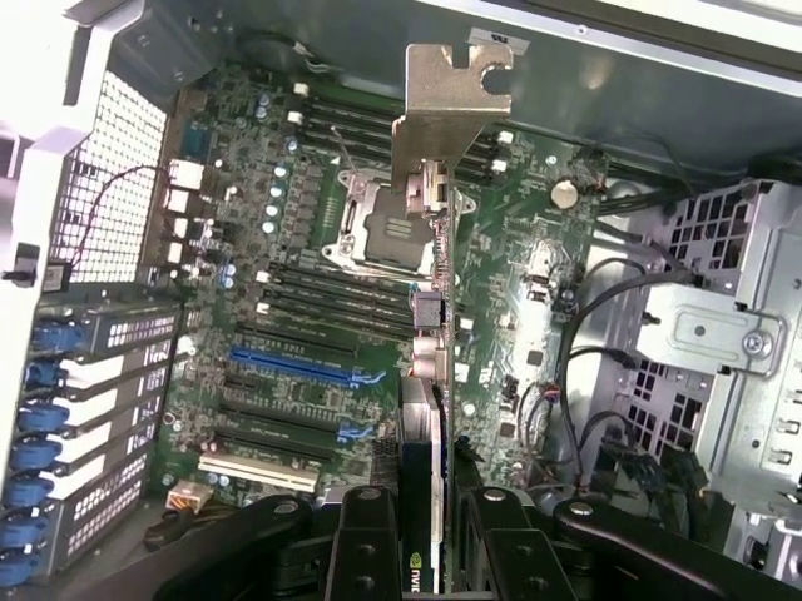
### Direction check: does moving the silver bracket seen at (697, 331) to the motherboard seen at (302, 266) mean going left or right in the image?
1. right
2. left
2. left

### Does the silver bracket come in wider than 0.081 metres?
1. No
2. Yes
1. No

